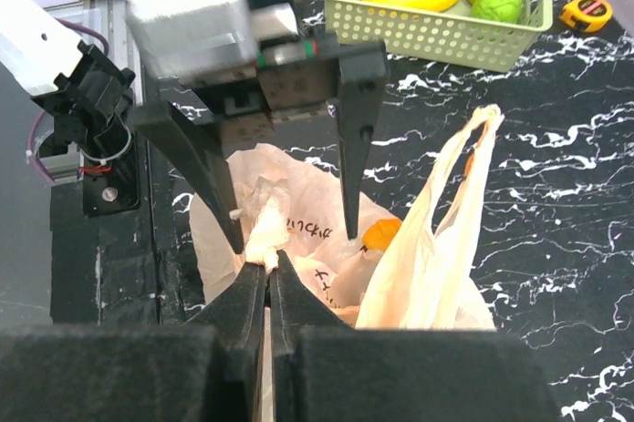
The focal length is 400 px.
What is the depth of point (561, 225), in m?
0.461
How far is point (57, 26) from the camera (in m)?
0.376
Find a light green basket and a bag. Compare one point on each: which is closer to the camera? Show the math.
Light green basket: pixel (445, 36), depth ~ 53.1 cm
Bag: pixel (402, 287), depth ~ 26.6 cm
Depths: 26.6 < 53.1
Closer: bag
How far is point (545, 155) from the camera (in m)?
0.503
